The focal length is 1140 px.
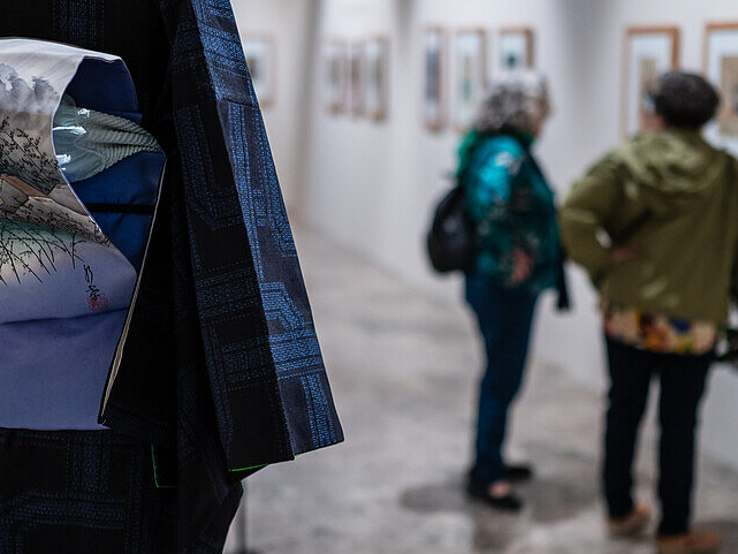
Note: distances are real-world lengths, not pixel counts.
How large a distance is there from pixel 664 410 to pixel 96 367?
2.62 metres

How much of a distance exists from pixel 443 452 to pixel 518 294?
114 cm

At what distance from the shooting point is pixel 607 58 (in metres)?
5.97

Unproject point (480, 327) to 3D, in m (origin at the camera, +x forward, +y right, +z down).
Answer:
(4.31, 0.42, 0.19)

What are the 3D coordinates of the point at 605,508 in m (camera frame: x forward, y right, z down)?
(4.25, 0.87, 0.85)

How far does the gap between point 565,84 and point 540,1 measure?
0.61 meters

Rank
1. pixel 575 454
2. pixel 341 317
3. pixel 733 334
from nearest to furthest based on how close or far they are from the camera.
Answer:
pixel 733 334 → pixel 575 454 → pixel 341 317

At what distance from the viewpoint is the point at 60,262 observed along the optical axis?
1509 mm

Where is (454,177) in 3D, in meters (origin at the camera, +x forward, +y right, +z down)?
(4.29, 0.32, -0.37)

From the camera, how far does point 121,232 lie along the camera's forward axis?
61.9 inches

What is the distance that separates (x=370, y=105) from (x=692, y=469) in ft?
22.5

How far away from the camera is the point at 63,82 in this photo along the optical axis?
138 cm

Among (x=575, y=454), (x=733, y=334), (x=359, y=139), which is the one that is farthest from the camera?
(x=359, y=139)

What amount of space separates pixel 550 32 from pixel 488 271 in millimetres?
2909

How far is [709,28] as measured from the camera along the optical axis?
4948mm

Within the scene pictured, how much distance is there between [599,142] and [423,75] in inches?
117

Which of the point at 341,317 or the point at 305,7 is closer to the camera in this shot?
the point at 341,317

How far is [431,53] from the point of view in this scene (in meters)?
8.58

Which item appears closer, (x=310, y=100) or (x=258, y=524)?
(x=258, y=524)

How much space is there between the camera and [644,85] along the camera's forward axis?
558cm

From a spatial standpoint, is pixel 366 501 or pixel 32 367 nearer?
pixel 32 367

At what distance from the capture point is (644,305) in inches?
147

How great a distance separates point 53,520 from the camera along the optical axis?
1673mm
